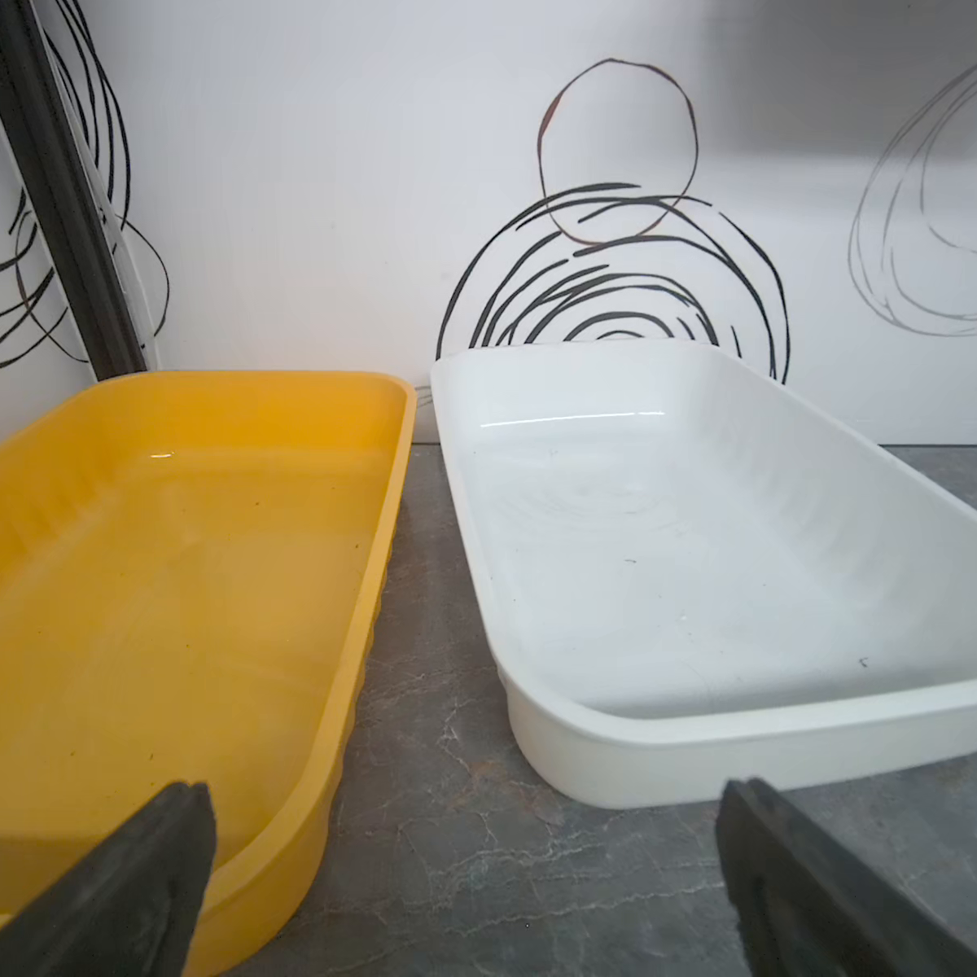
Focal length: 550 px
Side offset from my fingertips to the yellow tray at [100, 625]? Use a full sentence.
Measured left/right from the fingertips, the yellow tray at [100, 625] sits 202 mm left.
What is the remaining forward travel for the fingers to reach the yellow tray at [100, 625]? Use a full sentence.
In the gripper's forward direction, the gap from the tips to the yellow tray at [100, 625] measures 181 mm.
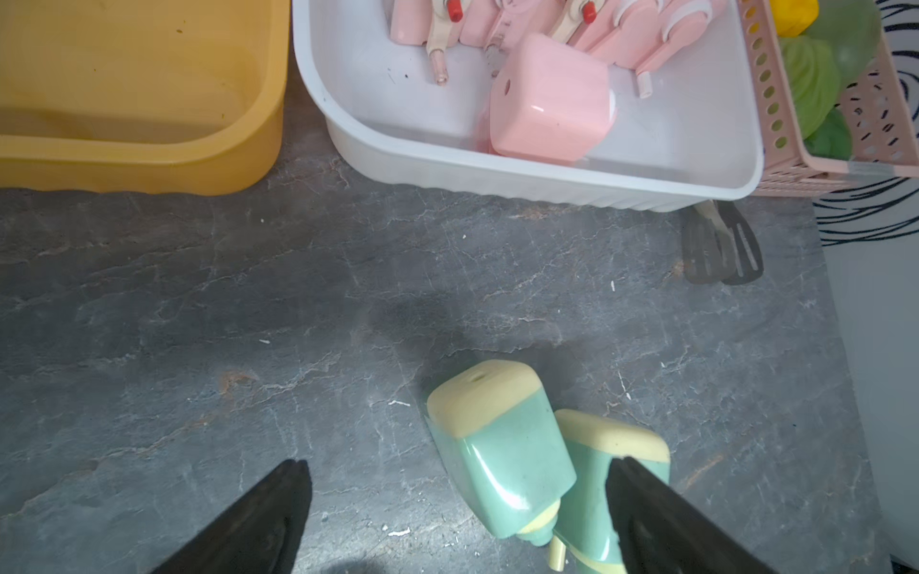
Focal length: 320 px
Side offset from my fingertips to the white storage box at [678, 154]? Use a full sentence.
Measured left/right from the fingertips, the white storage box at [678, 154] sits 224 mm right.
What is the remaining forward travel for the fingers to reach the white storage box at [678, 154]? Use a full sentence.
In the gripper's forward direction, the gap from the tips to the white storage box at [678, 154] measures 284 mm.
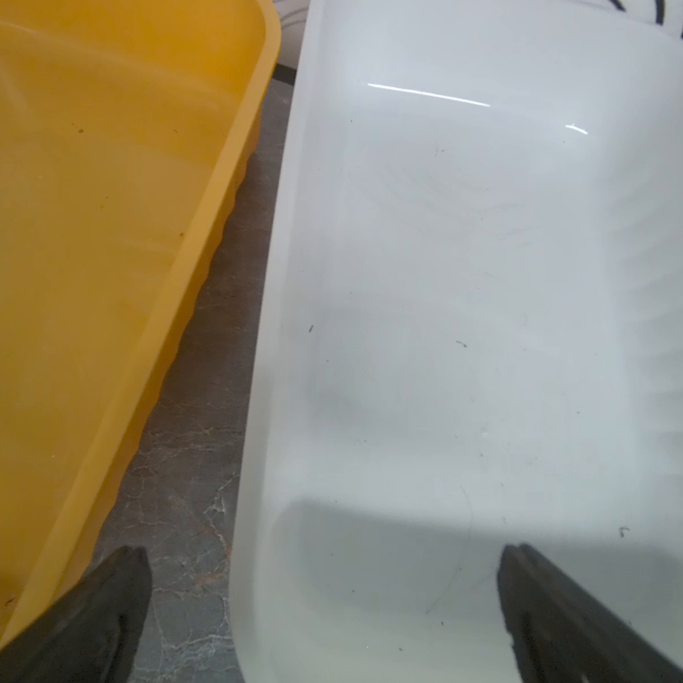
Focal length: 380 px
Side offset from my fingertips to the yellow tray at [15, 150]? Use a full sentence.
Measured left/right from the fingertips, the yellow tray at [15, 150] sits 182 mm left.
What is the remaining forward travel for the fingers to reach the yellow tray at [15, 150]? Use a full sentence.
In the gripper's forward direction, the gap from the tips to the yellow tray at [15, 150] measures 191 mm.
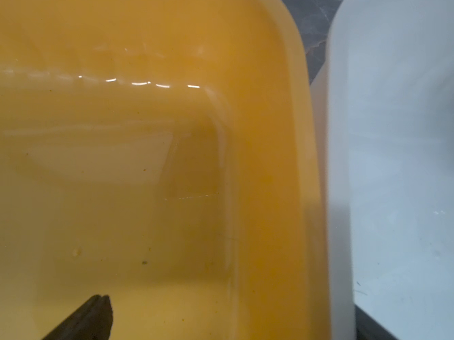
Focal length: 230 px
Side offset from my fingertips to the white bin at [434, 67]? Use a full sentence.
Measured left/right from the fingertips, the white bin at [434, 67] sits 139 mm right.
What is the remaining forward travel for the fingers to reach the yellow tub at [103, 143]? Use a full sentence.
In the gripper's forward direction, the gap from the tips to the yellow tub at [103, 143] measures 76 mm.
